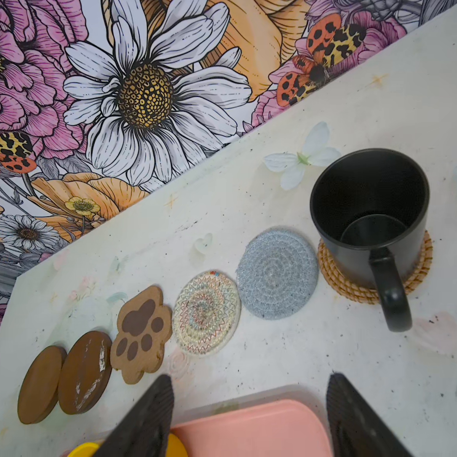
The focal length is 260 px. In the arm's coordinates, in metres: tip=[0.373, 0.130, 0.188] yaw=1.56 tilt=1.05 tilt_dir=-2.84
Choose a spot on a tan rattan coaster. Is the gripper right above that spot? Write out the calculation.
Tan rattan coaster: pixel (352, 291)
Going straight down, the gripper lands at: (341, 390)
Offset right in the picture: about 0.026 m
Offset up in the picture: about 0.082 m
Picture right, in the arm's axes = (cos(yaw), sin(yaw)) = (cos(1.56), sin(1.56)) = (0.011, 1.000)
Picture up, in the arm's axes = (-sin(yaw), cos(yaw)) = (-1.000, 0.011)
Move = offset right * picture right + offset up * picture up = 0.026 * (0.011, 1.000) + 0.082 * (-1.000, 0.011) = (-0.082, 0.027) m
Goal = tip + move = (0.373, 0.130) + (-0.082, 0.027) = (0.291, 0.157) m
Length of the move = sqrt((-0.082)^2 + 0.027^2) = 0.086 m
Lined up (within 0.02 m)? 0.086 >= 0.02, so no
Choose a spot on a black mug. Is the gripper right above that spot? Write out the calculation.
Black mug: pixel (369, 198)
Going straight down, the gripper lands at: (341, 390)
Offset right in the picture: about 0.061 m
Offset up in the picture: about 0.151 m
Picture right, in the arm's axes = (cos(yaw), sin(yaw)) = (cos(1.56), sin(1.56)) = (0.011, 1.000)
Picture up, in the arm's axes = (-sin(yaw), cos(yaw)) = (-1.000, 0.011)
Move = offset right * picture right + offset up * picture up = 0.061 * (0.011, 1.000) + 0.151 * (-1.000, 0.011) = (-0.150, 0.063) m
Goal = tip + move = (0.373, 0.130) + (-0.150, 0.063) = (0.223, 0.193) m
Length of the move = sqrt((-0.150)^2 + 0.063^2) = 0.163 m
Lined up (within 0.02 m)? 0.163 >= 0.02, so no
